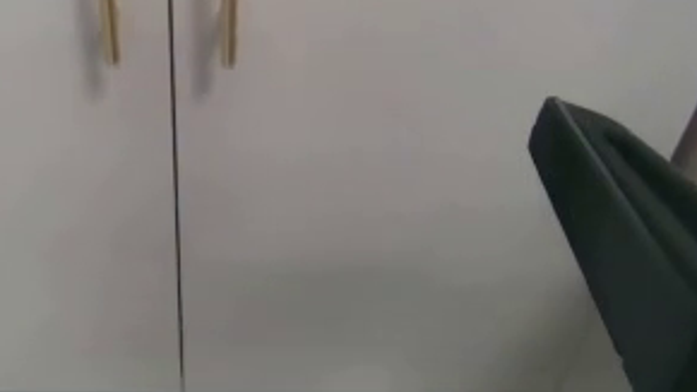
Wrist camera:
The extra depth of the cabinet doors located at (x=431, y=85) over the spot at pixel (x=222, y=44) is seventy-four millimetres.
The extra depth of the spot at pixel (x=570, y=352) over the spot at pixel (x=287, y=25) is two hundred ninety-nine millimetres.
The extra depth of the spot at pixel (x=678, y=107) over the spot at pixel (x=380, y=25) is ninety-one millimetres.
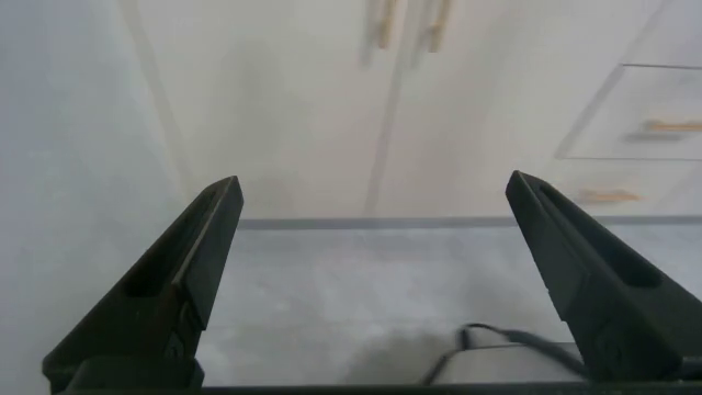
The extra depth of the spot at pixel (x=366, y=262) over the spot at pixel (x=439, y=51) is three hundred forty-seven millimetres.
The extra depth of the spot at pixel (x=364, y=342) over the spot at pixel (x=71, y=166) is three hundred sixty-two millimetres.
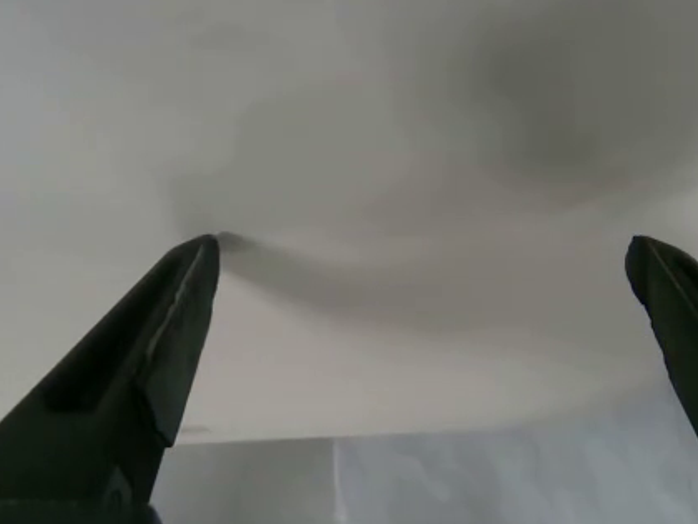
The extra depth of the spot at pixel (x=482, y=486) over the spot at pixel (x=615, y=523) is one hundred twenty-eight millimetres.
